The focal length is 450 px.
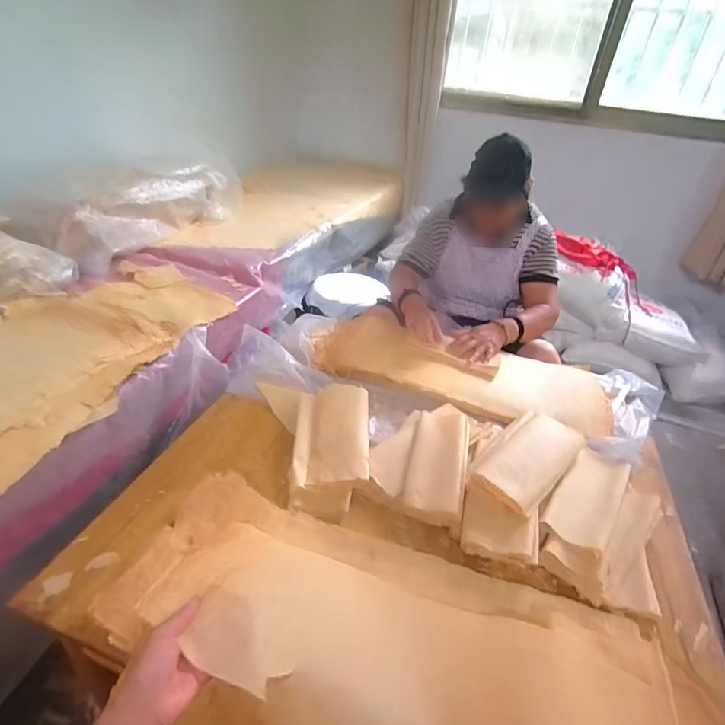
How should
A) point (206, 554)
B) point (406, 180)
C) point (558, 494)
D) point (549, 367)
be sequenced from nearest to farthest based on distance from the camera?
point (206, 554), point (558, 494), point (549, 367), point (406, 180)

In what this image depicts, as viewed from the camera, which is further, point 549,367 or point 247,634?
point 549,367

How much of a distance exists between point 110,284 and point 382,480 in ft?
2.900

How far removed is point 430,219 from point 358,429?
32.22 inches

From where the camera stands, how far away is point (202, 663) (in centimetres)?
48.7

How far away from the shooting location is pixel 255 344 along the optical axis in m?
1.223

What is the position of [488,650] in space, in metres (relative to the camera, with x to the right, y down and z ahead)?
(0.174, 0.397, 0.614)

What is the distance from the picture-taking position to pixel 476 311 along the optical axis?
4.907 feet

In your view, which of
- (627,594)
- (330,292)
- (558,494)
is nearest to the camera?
(627,594)

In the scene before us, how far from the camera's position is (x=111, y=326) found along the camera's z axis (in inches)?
36.32

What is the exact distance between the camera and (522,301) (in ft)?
4.601

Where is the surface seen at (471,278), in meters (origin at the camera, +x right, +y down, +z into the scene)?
(0.355, -0.274, 1.448)

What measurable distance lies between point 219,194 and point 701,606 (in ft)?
6.234

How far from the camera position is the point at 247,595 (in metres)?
0.575

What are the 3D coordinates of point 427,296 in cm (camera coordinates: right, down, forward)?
(21.7, -22.0, 148.7)

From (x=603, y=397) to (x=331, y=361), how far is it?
0.702m

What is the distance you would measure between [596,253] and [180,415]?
6.697 feet

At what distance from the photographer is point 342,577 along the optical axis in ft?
2.171

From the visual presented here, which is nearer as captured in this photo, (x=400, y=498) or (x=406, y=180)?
(x=400, y=498)

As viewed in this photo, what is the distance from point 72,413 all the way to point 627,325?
2.219 m

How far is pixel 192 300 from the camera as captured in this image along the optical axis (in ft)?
3.848

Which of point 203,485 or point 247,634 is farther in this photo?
point 203,485

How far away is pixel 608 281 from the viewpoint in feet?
6.906
